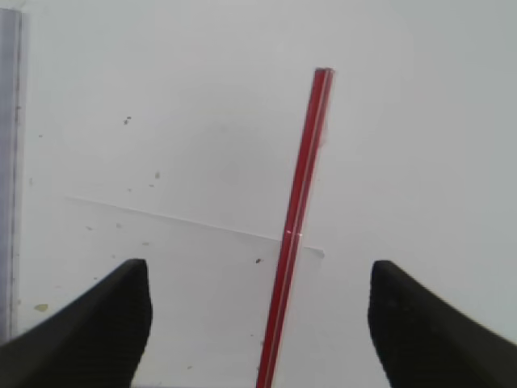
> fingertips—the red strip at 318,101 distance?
0.133 m
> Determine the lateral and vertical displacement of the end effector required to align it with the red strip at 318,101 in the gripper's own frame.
right 0.034 m, up 0.035 m
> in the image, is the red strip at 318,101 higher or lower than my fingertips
higher
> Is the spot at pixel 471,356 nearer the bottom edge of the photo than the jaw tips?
yes
